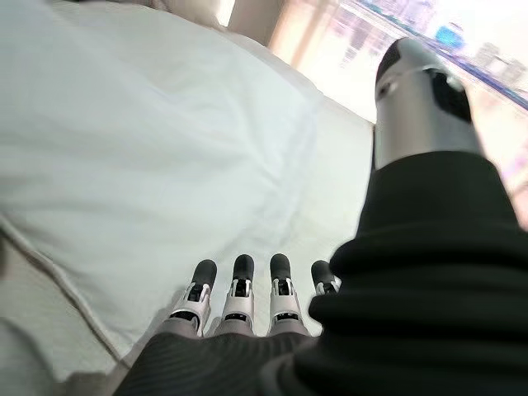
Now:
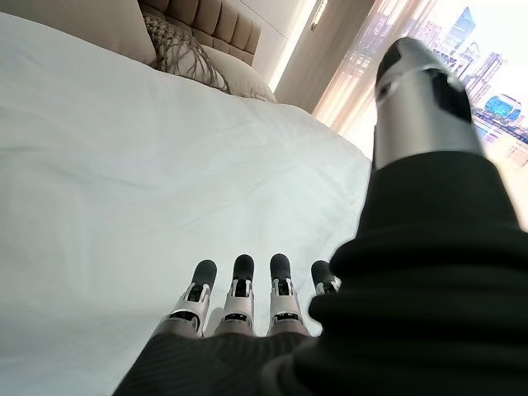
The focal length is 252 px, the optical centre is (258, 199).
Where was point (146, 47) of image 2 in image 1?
out of view
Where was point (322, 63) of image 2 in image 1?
out of view
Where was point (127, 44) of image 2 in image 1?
out of view
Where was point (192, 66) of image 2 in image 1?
out of view
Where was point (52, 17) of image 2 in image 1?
out of view
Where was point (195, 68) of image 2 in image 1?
out of view
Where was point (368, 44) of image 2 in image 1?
out of view
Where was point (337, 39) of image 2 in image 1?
out of view
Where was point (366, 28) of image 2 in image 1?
out of view
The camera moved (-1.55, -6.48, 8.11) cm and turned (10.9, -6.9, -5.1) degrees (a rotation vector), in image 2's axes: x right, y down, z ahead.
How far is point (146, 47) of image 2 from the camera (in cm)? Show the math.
Match in image 1: out of view, so can't triangulate
Depth ≈ 94.2 cm
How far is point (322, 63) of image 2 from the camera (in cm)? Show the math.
Match in image 1: out of view, so can't triangulate
Depth ≈ 269.2 cm
